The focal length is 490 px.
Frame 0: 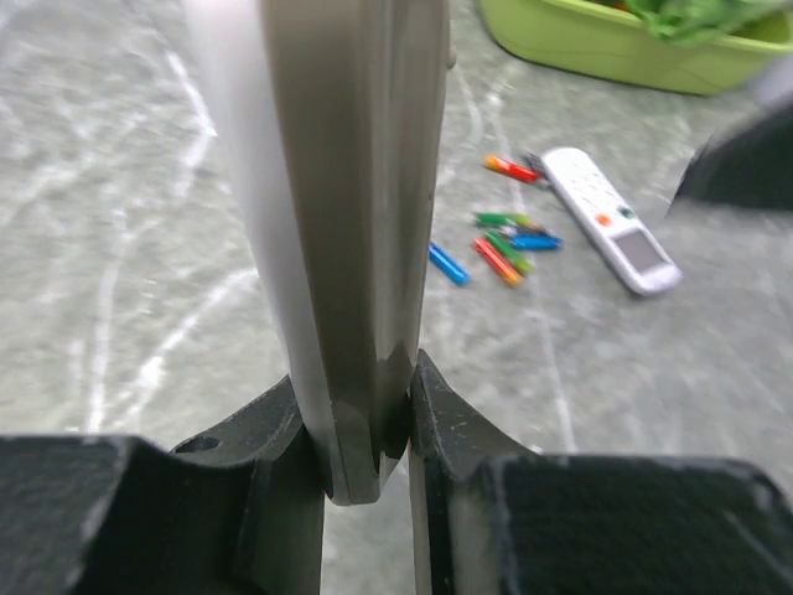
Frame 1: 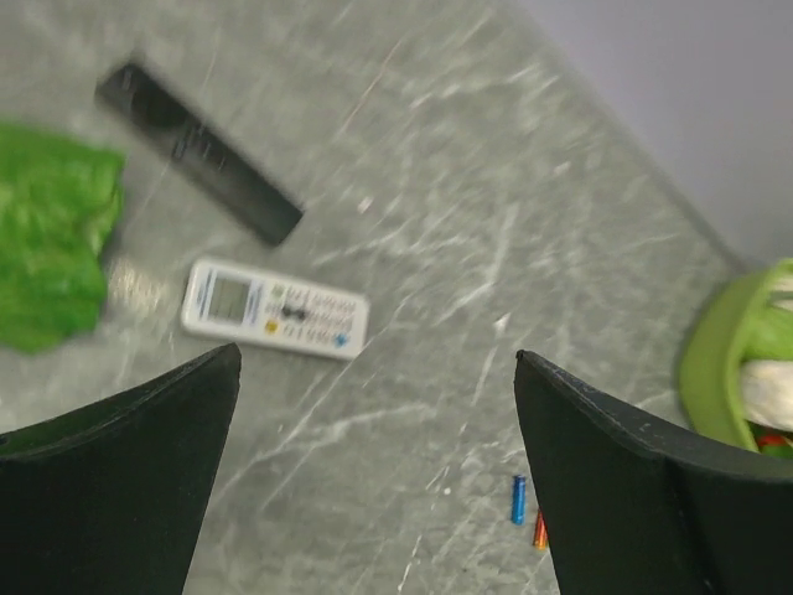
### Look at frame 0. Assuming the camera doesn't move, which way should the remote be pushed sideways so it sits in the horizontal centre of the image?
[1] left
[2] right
1

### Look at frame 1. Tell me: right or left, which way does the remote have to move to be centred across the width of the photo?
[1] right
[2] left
1

